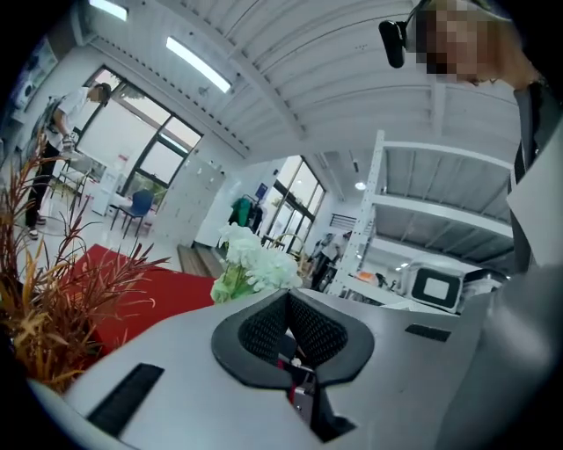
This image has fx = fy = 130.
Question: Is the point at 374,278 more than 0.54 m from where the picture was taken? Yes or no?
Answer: yes

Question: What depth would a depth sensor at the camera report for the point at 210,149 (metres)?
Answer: about 2.62 m

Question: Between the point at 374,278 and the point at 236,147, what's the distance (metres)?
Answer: about 3.67 m

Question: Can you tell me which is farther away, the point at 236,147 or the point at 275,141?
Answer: the point at 236,147

